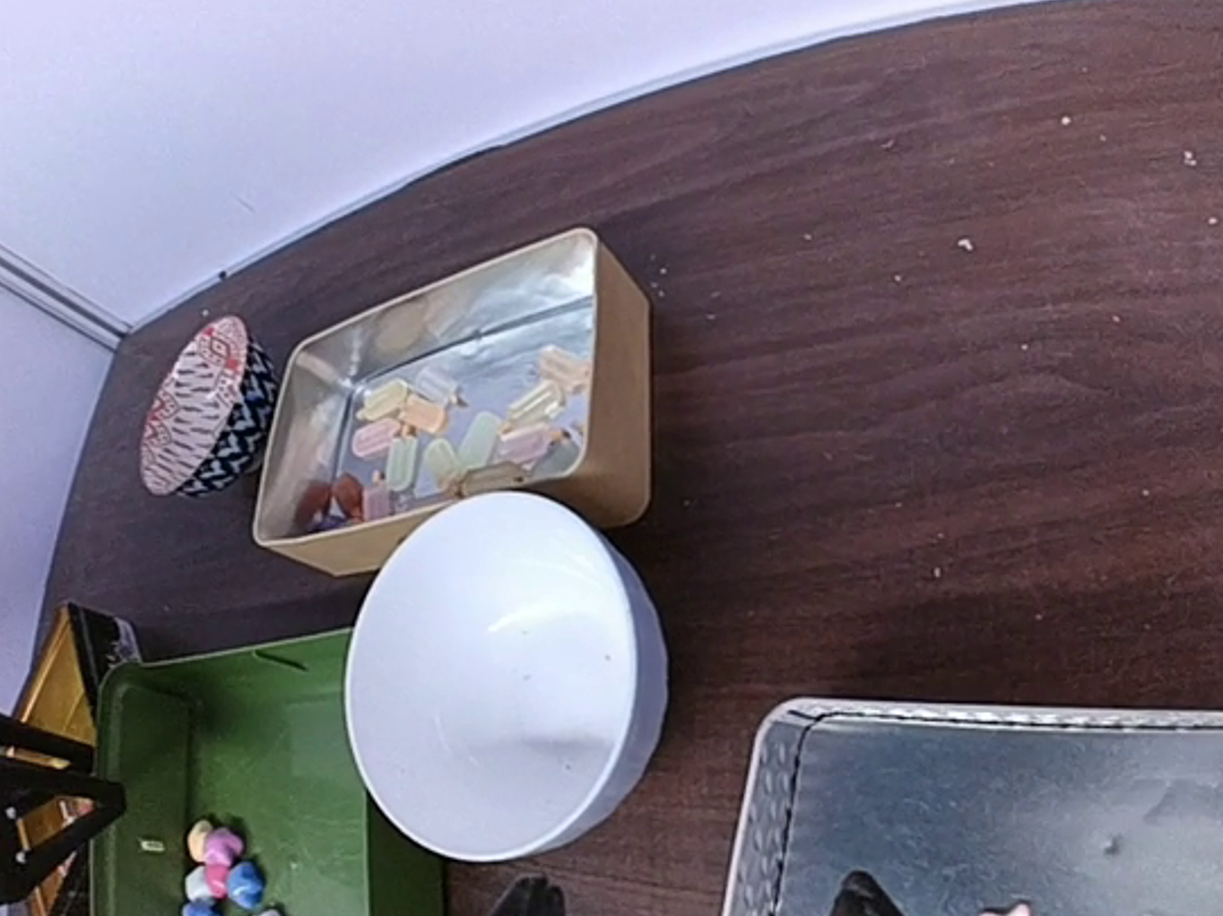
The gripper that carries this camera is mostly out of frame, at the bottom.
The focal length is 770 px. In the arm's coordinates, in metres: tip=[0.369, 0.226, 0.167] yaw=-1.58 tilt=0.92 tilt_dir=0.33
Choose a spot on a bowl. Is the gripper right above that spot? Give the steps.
Bowl: at (507, 675)
Spot straight below the gripper: (890, 856)
Offset right in the image ~ -0.135 m
Offset up in the image ~ 0.070 m
Image right, in the arm's axes = (cos(yaw), sin(yaw)) = (cos(-1.58), sin(-1.58)) = (-0.009, -1.000)
Image up, in the arm's axes = (-sin(yaw), cos(yaw)) = (1.000, -0.009)
Move = offset right * image right + offset up * image up = -0.135 * (-0.009, -1.000) + 0.070 * (1.000, -0.009) = (0.071, 0.134) m
Goal = tip + move = (0.369, 0.226) + (0.071, 0.134) = (0.440, 0.360) m
Distance to move = sqrt(0.071**2 + 0.134**2) = 0.152 m
Lined up (within 0.02 m)? 0.152 >= 0.02, so no
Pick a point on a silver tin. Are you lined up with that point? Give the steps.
Silver tin: at (1031, 801)
Spot straight below the gripper: (890, 856)
Offset right in the image ~ 0.046 m
Offset up in the image ~ 0.012 m
Image right, in the arm's axes = (cos(yaw), sin(yaw)) = (cos(-1.58), sin(-1.58)) = (-0.009, -1.000)
Image up, in the arm's axes = (-sin(yaw), cos(yaw)) = (1.000, -0.009)
Move = offset right * image right + offset up * image up = 0.046 * (-0.009, -1.000) + 0.012 * (1.000, -0.009) = (0.012, -0.046) m
Goal = tip + move = (0.369, 0.226) + (0.012, -0.046) = (0.381, 0.180) m
Distance to move = sqrt(0.012**2 + (-0.046)**2) = 0.048 m
Lined up (within 0.02 m)? 0.048 >= 0.02, so no
